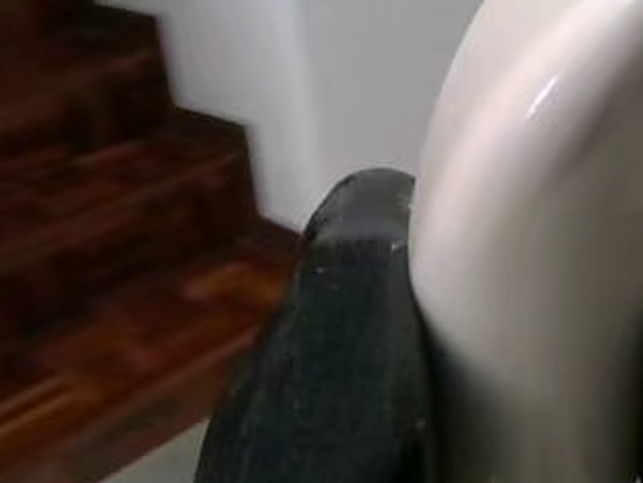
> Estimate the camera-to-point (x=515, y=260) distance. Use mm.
60 mm
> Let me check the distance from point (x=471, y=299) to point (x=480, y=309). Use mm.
1 mm
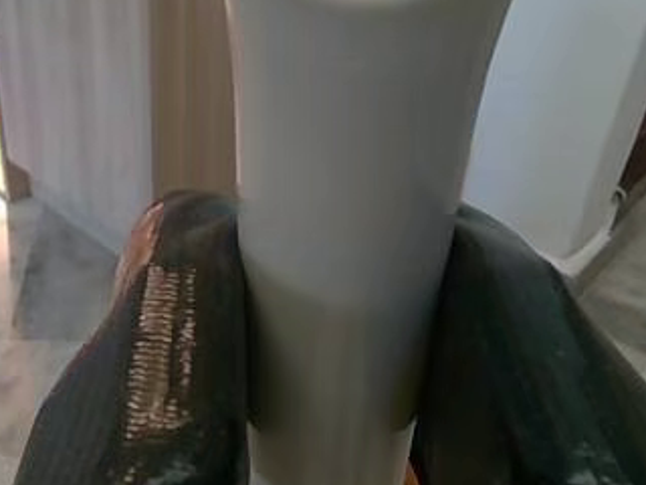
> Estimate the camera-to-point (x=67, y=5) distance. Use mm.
1052 mm
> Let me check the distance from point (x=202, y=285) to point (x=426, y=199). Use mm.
21 mm
